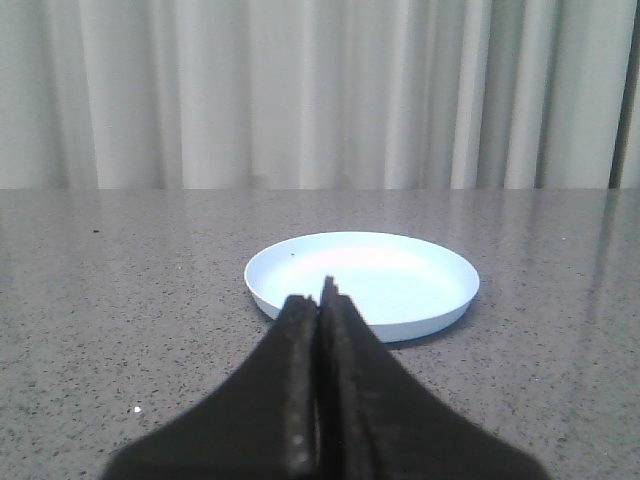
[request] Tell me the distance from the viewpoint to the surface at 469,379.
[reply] 28.8 cm
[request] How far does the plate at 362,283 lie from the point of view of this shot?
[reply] 42.0 cm
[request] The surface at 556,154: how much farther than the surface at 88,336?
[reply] 43.9 cm
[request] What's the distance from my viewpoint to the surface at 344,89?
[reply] 73.6 cm
